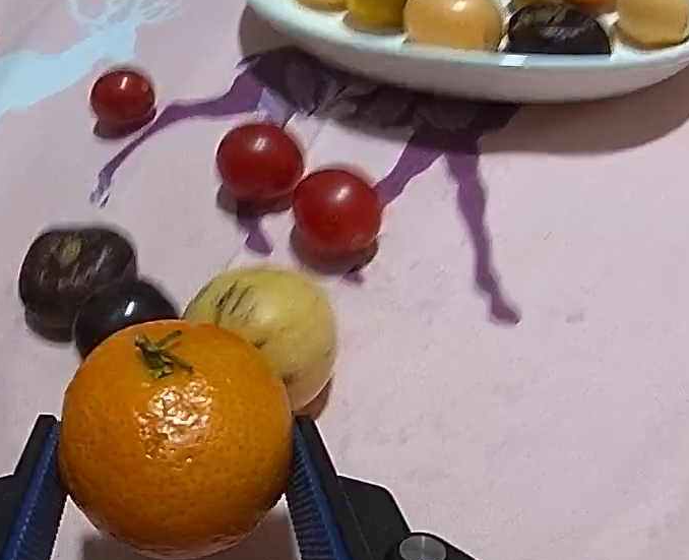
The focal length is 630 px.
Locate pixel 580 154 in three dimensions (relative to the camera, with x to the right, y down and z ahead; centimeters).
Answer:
(9.4, -4.7, 22.8)

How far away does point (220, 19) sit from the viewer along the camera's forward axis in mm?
328

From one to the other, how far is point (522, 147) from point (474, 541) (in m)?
0.15

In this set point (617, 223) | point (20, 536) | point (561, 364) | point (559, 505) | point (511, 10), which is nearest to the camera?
point (20, 536)

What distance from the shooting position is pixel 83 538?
145 millimetres

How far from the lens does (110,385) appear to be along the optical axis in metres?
0.10

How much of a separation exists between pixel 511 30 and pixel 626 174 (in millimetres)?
79

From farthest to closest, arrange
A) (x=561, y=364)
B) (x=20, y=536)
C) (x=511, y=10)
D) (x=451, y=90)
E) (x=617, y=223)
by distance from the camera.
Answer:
(x=511, y=10)
(x=451, y=90)
(x=617, y=223)
(x=561, y=364)
(x=20, y=536)

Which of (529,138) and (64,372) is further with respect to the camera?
(529,138)

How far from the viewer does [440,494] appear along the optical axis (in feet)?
0.49

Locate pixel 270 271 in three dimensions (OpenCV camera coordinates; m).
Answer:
(-0.018, -0.002, 0.156)

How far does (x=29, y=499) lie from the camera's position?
80mm

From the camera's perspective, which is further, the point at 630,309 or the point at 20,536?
the point at 630,309

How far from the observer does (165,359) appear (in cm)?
10.2

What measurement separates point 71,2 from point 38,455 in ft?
1.25

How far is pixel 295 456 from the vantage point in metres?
0.11

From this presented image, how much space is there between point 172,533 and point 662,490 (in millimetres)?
124

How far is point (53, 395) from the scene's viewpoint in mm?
177

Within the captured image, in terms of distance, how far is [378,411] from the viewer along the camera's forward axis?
6.64 inches

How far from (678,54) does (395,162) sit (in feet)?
0.41

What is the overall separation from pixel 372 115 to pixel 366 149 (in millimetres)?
23

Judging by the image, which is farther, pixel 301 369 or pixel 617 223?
pixel 617 223

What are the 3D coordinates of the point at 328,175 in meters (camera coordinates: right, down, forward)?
(-0.004, -0.033, 0.197)
